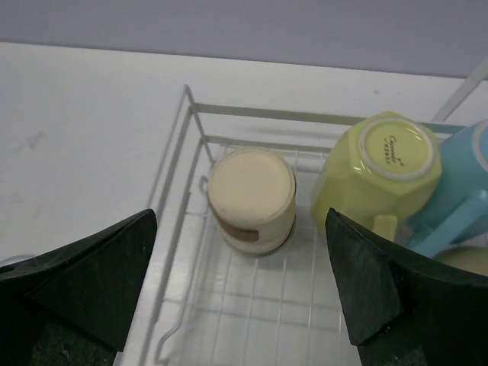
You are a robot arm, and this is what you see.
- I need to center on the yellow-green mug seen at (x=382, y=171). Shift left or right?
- Confirmed: right.
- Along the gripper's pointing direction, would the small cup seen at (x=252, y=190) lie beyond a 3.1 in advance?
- Nope.
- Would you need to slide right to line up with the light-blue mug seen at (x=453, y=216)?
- Yep.
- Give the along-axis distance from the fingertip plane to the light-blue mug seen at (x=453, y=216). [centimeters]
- 3.6 cm more.
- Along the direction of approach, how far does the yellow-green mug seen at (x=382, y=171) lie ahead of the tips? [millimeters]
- 44 mm in the pointing direction.
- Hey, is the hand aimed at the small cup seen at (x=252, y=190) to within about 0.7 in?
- Nope.
